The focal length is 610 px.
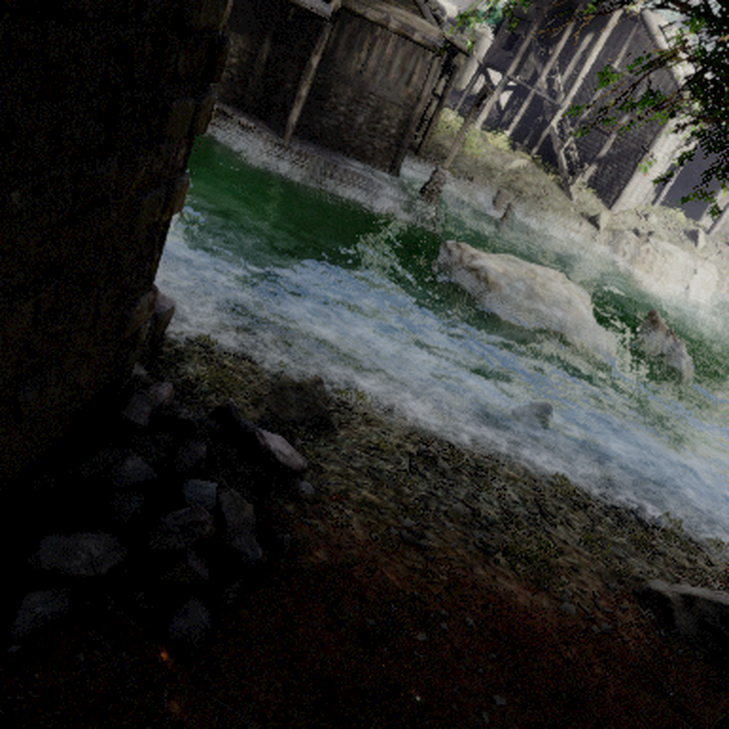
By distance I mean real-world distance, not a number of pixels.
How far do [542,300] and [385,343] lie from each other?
7.48 m

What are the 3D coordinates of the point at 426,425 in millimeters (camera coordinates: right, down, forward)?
(1198, 1195, 11852)

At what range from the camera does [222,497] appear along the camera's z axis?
6012 millimetres

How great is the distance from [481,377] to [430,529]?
8.46 metres

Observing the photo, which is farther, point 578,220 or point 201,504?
point 578,220

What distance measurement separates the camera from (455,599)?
6795 millimetres

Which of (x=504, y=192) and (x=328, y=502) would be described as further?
(x=504, y=192)

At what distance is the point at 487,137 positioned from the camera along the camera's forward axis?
123 feet

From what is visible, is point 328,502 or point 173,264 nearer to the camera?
point 328,502

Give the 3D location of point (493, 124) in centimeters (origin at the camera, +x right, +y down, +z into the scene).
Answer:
(879, -1653, 4310)

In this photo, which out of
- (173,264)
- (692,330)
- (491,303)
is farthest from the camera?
(692,330)

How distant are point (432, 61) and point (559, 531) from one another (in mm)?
22369

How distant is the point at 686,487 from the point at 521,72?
105 ft

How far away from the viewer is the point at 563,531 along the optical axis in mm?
9789

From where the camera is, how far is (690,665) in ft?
24.3

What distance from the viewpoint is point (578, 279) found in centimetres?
2879

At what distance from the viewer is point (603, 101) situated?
36.8 meters

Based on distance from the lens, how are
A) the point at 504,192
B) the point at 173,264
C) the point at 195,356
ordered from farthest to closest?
the point at 504,192
the point at 173,264
the point at 195,356

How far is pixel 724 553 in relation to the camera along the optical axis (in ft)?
39.2

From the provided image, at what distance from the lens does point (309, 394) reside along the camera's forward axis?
9.99 m

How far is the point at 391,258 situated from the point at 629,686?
1732 centimetres

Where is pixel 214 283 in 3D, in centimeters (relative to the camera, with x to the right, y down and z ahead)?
(-370, -199, 1480)

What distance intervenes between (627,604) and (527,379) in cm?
1003
